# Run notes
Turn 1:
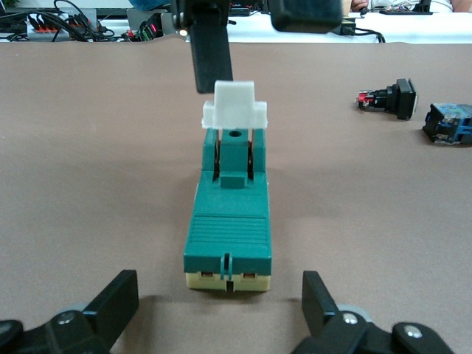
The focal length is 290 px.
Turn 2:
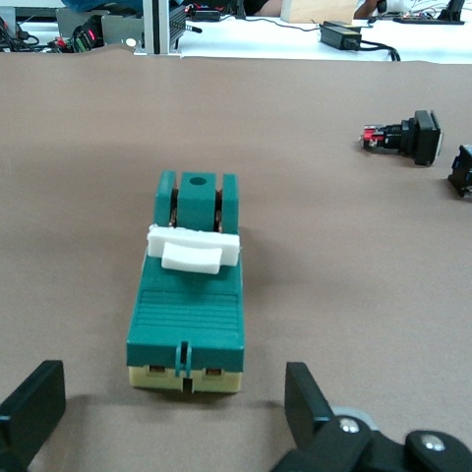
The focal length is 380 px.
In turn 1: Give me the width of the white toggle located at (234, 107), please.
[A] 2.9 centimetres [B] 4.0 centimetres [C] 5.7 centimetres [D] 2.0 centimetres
B
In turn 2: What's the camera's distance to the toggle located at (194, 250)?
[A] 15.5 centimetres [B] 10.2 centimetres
A
